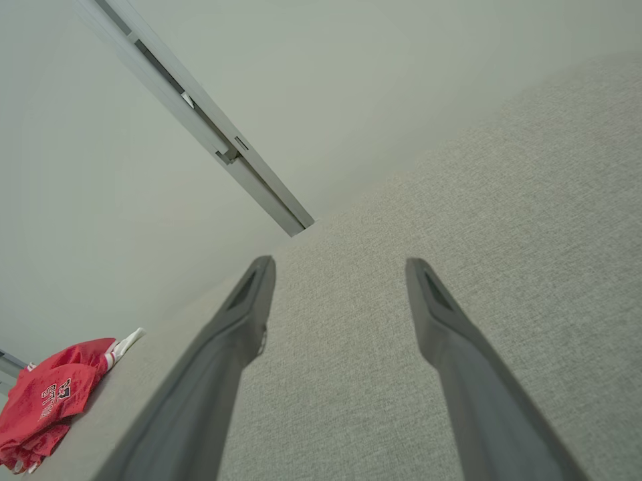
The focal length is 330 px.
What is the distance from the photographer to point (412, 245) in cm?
29.4

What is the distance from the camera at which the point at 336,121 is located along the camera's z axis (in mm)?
684

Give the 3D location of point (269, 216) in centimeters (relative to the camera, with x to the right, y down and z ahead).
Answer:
(-12.4, -5.8, 79.7)

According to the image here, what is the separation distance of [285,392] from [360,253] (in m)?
0.15

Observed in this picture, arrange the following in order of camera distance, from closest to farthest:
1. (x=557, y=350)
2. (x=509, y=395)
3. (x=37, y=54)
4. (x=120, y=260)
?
(x=509, y=395)
(x=557, y=350)
(x=37, y=54)
(x=120, y=260)

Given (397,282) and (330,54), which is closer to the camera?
(397,282)

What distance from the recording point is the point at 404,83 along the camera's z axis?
64.7cm

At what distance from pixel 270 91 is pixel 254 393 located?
0.57 m

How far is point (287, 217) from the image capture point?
80.7 cm

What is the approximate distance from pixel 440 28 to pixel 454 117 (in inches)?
6.71

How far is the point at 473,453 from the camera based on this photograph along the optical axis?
0.201 ft

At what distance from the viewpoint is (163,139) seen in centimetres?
69.6

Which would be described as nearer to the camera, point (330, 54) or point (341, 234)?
point (341, 234)

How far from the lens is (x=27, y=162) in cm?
71.1

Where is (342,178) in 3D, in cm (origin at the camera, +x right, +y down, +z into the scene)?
(4.9, -14.1, 75.1)

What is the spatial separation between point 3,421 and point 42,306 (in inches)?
19.94

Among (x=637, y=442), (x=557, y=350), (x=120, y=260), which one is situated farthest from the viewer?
(x=120, y=260)

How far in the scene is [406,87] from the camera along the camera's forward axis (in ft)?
2.14

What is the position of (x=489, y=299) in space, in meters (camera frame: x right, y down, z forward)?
(0.109, 0.039, 0.211)

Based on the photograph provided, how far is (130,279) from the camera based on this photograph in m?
0.88

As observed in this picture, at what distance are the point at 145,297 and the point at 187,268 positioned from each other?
165 millimetres

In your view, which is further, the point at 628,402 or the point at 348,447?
the point at 348,447

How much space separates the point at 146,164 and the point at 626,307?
0.80 m
